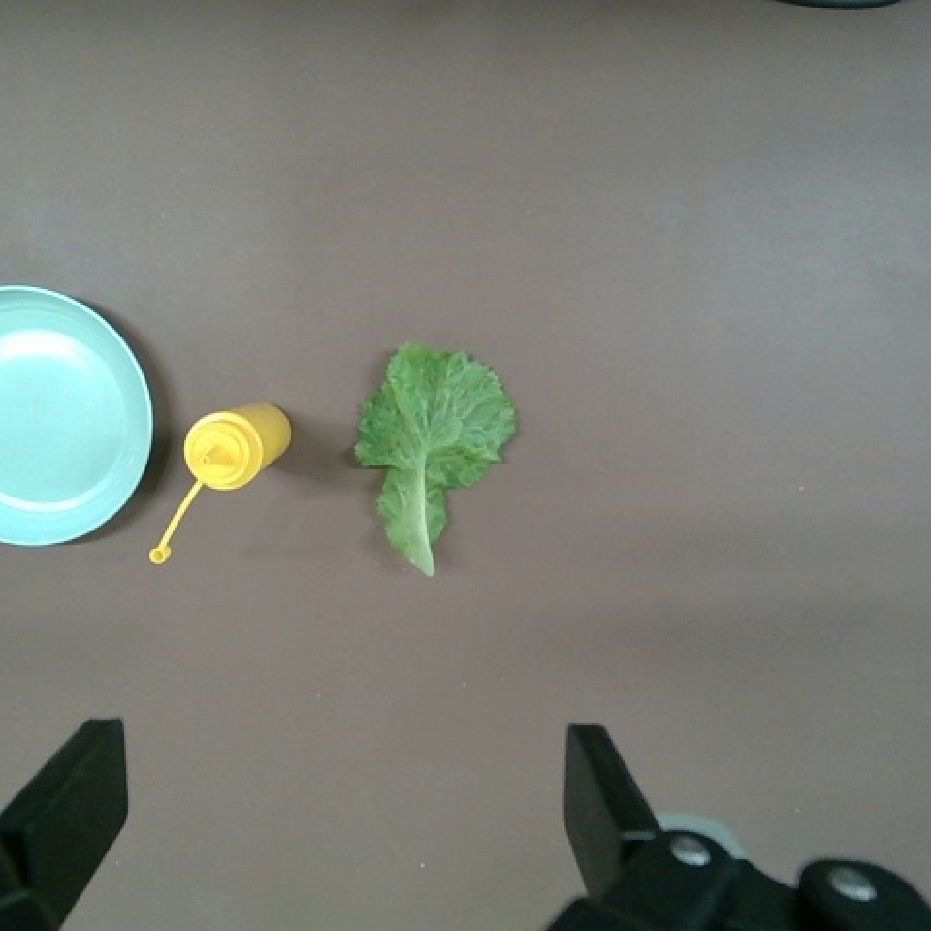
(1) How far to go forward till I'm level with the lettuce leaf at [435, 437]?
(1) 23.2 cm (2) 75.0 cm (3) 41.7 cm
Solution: 3
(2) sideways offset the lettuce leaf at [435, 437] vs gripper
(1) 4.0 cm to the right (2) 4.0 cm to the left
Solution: 1
